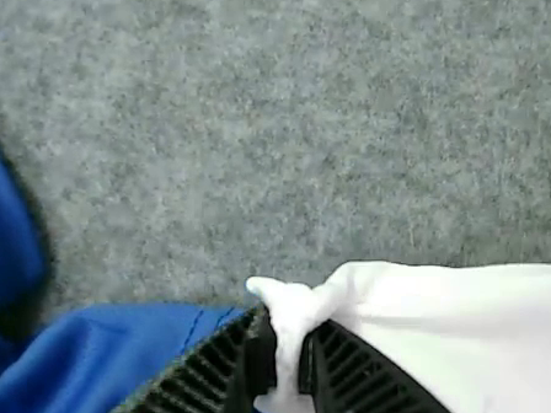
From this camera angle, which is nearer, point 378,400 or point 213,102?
point 378,400

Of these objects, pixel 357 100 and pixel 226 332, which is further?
pixel 357 100

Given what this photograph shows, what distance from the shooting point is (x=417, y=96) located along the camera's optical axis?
169 mm

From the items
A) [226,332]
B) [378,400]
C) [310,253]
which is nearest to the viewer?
[378,400]

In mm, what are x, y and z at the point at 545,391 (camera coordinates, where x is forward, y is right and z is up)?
(132, 66, -45)

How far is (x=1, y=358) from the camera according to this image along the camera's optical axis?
14.2 cm

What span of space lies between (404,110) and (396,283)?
57 millimetres

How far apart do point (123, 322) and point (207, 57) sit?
0.086m

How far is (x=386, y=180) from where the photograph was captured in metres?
0.162

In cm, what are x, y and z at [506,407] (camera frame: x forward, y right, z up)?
(13.1, 5.6, -4.8)

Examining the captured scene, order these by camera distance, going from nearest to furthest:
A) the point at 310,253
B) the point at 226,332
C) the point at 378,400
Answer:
the point at 378,400 < the point at 226,332 < the point at 310,253

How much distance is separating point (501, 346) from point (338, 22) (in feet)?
0.355

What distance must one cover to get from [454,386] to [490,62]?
9.8cm

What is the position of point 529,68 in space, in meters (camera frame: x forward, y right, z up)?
(0.168, 0.077, 0.042)

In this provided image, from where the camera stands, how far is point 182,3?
0.604 ft

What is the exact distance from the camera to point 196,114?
172 millimetres

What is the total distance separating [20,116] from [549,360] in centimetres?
16.4

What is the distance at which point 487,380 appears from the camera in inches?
5.24

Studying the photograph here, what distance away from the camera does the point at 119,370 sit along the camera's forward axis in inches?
5.13

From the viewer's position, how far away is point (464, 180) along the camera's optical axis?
0.160m

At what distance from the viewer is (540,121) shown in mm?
163

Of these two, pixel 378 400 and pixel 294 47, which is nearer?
pixel 378 400

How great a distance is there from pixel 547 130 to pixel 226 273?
0.103 m
